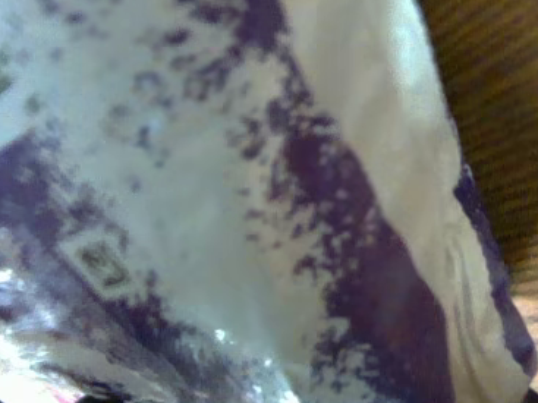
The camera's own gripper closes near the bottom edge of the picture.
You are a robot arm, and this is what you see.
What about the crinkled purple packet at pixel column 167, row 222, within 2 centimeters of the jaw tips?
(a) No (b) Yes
(a) No
